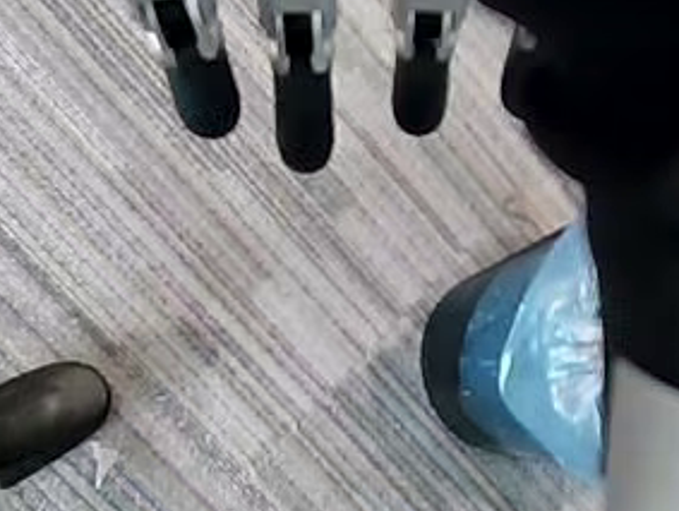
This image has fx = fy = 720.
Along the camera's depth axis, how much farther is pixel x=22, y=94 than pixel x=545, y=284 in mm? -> Depth difference is 192 millimetres.
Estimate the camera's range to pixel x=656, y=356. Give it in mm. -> About 65 millimetres.
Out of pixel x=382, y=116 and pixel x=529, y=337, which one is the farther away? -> Farther: pixel x=382, y=116
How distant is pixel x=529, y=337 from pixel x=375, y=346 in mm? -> Just about 267 millimetres.
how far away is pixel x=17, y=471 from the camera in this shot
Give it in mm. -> The camera is 505 millimetres from pixel x=17, y=471.
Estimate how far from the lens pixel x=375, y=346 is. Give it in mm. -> 649 millimetres or so.
